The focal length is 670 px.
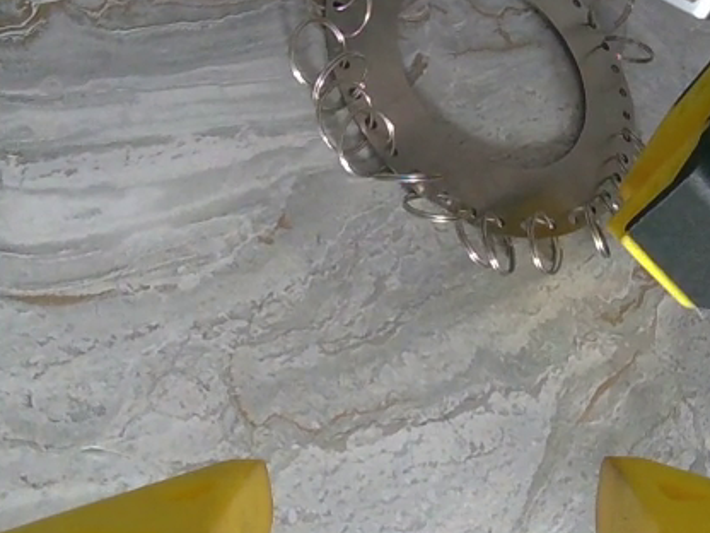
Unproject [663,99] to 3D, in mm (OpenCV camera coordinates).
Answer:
(140, -76, 289)

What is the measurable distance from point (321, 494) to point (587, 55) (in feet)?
0.684

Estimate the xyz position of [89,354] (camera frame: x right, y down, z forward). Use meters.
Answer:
(-0.065, 0.022, 0.172)

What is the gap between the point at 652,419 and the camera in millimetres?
233

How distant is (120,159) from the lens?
18.9cm

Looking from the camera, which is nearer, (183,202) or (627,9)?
(183,202)

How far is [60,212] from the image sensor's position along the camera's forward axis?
7.05 inches

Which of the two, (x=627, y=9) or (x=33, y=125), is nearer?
(x=33, y=125)

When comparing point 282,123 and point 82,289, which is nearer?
point 82,289

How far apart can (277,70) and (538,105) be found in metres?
0.105

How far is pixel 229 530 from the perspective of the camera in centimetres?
7.9

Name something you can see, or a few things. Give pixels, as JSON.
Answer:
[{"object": "keyring", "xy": [500, 185]}]

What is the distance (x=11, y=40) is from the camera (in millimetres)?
187

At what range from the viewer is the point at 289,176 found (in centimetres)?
20.7

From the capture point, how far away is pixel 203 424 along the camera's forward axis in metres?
0.177

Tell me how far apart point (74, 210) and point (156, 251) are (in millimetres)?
23

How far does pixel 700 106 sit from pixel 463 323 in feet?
0.321

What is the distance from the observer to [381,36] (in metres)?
0.237
